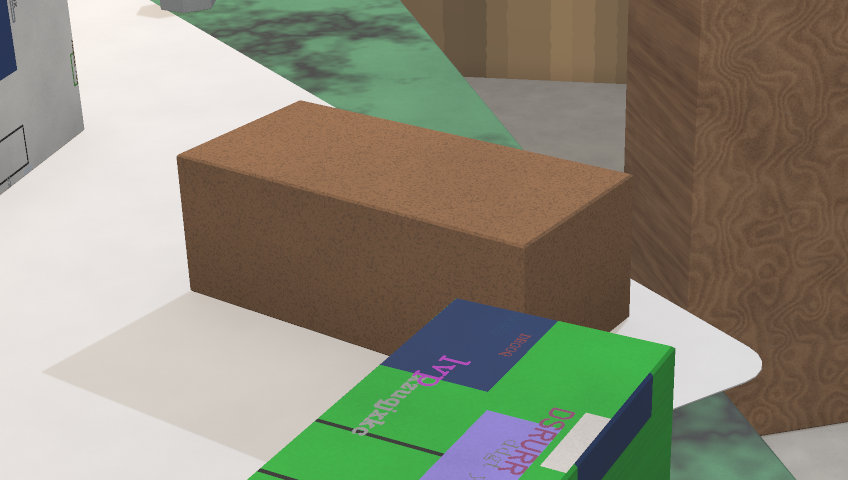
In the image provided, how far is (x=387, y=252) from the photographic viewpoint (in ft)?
1.692

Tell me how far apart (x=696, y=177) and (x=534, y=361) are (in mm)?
1503

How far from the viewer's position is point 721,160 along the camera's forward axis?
1839 mm

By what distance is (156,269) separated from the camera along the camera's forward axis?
1.986ft

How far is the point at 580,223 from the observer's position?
0.507 meters

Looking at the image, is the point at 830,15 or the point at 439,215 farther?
the point at 830,15

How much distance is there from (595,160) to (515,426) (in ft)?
8.621

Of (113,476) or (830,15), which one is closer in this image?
(113,476)

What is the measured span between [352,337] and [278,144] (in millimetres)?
81

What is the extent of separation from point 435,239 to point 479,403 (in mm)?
151

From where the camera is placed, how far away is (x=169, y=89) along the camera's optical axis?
808 millimetres

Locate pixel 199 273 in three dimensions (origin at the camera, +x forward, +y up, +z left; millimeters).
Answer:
(579, -13, 86)

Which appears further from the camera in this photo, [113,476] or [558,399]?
[113,476]

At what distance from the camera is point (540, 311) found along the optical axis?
498mm

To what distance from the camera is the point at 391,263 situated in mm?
516

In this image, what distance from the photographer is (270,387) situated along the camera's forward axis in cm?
51.7

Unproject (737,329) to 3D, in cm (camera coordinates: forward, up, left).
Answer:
(194.5, -11.5, -40.3)
